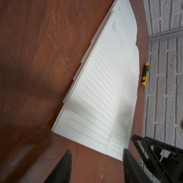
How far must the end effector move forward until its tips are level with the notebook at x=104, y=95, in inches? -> ~3.4 in
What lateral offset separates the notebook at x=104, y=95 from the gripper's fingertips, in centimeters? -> 1.0 cm right
